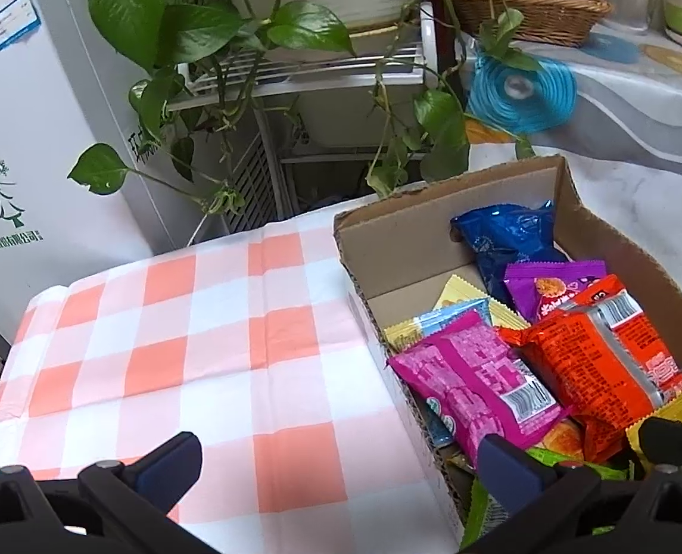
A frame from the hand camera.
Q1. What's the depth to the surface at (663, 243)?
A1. 45.6 cm

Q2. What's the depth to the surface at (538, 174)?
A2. 31.6 cm

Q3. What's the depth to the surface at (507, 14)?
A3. 33.4 cm

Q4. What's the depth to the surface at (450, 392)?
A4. 20.0 cm

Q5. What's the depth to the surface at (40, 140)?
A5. 35.6 cm

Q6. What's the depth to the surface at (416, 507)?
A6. 23.0 cm

